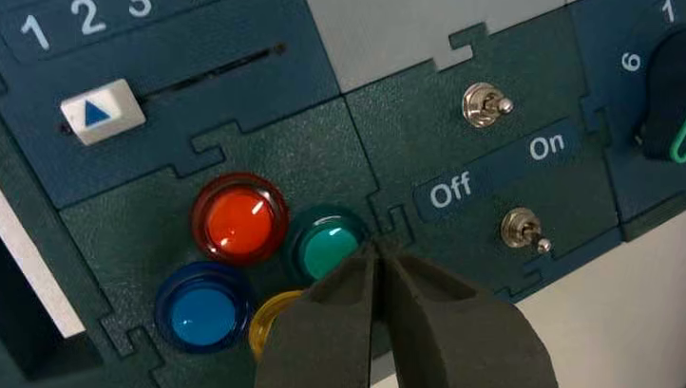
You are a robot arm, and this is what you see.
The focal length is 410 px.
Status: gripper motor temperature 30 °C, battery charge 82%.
Estimate the camera's range to the red button at pixel x=240, y=219. Give it in m. Answer: 0.134 m
Estimate how far from the lens the spot at x=409, y=101 is. Give it in m. Answer: 0.150 m
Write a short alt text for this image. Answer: A dark gripper hovers over a puzzle-tiled control panel with coloured buttons, toggle switches and a slider.
How far off is the spot at x=108, y=316 from whoever took this picture? Give it in m. Answer: 0.137 m
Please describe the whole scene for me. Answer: A dark gripper reaches over a panel made of interlocking puzzle-like tiles in dark green and blue, with a light grey piece at the top. The panel holds a cluster of round coloured buttons, two metal toggle switches and a white slider with a blue triangle. Part of a dark knob shows at the right edge, and a pale surface lies beyond the panel.
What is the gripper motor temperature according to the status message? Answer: The gripper motor temperature is 30 °C.
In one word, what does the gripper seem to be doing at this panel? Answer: Pressing
